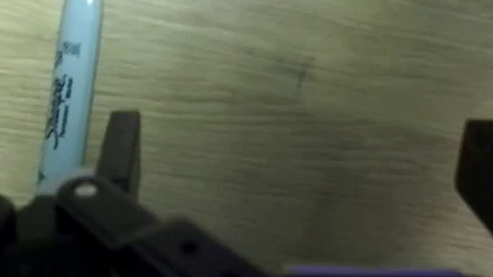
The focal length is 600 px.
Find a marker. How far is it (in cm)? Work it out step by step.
Pixel: (78, 41)
Endpoints: (51, 85), (93, 91)
Span in the image = sqrt((93 - 51)^2 + (91 - 85)^2) = 42 px
Physical span ≈ 1.8 cm
Depth = focal length * physical span / span in the image = 600 * 1.8 / 42 = 25.7 cm
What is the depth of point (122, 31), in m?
0.260
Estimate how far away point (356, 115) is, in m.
0.272
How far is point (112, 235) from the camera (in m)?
0.101
